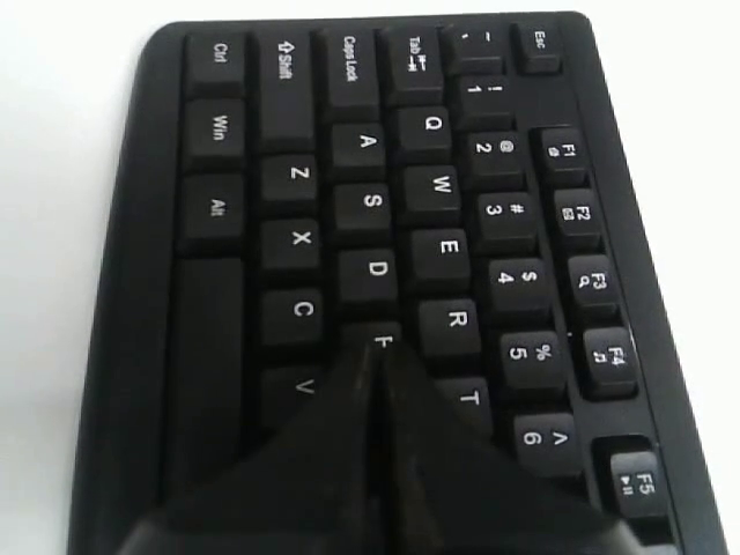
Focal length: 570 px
Q1. How far do the fingertips need to slide left or right to match up with the keyboard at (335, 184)? Report lengths in metres.
A1. Left by 0.010 metres.

Q2. How much do the fingers need to go left or right to get in line with the key at (212, 199)? Report lengths in metres.
A2. Left by 0.042 metres.

Q3. the depth at the key at (212, 199)? Report lengths in metres.
A3. Around 0.148 metres.

Q4. How far is the keyboard in front of your fingers, counting only the direction they point? Report lengths in metres.
A4. Around 0.049 metres.

